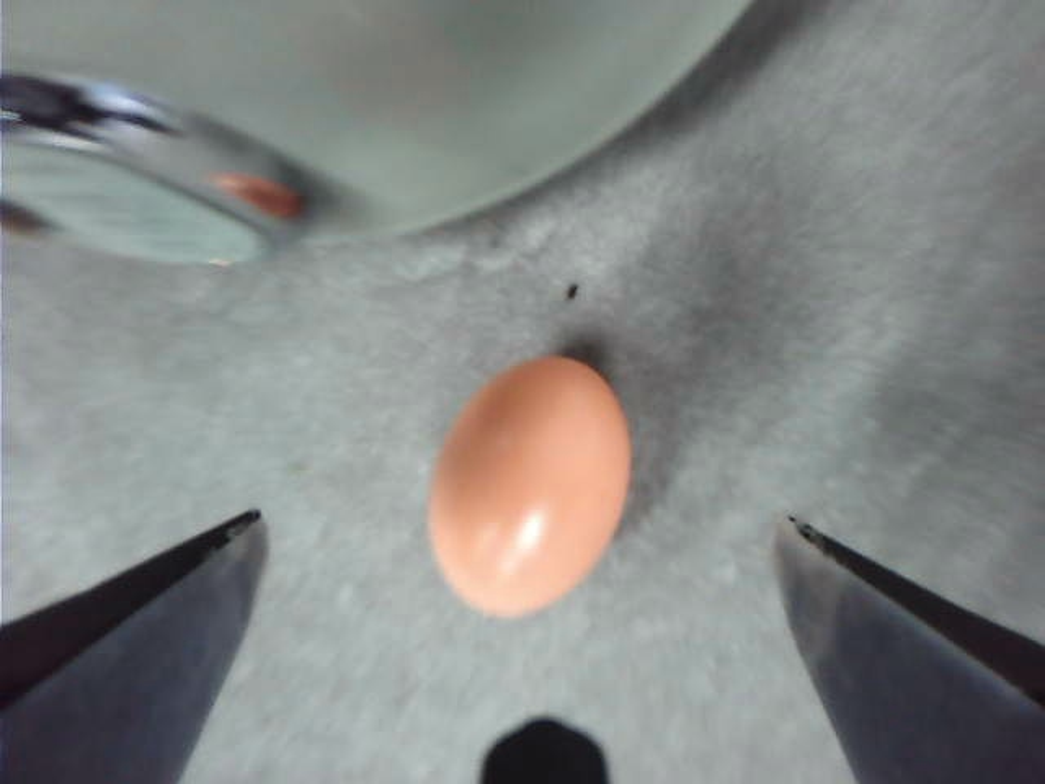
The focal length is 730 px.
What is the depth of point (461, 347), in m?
0.189
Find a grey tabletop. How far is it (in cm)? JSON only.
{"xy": [851, 296], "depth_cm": 17.1}
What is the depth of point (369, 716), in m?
0.193
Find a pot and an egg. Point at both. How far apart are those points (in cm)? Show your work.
Pot: pixel (490, 100), depth ≈ 10.9 cm
Egg: pixel (533, 484), depth ≈ 14.9 cm
Gap across the image ≈ 6.2 cm
Depth gap = 14.9 − 10.9 = 4.0 cm
Straight-line distance = √(gap across the image² + depth gap²) = √(6.2² + 4.0²) = 7.4 cm
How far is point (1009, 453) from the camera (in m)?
0.164
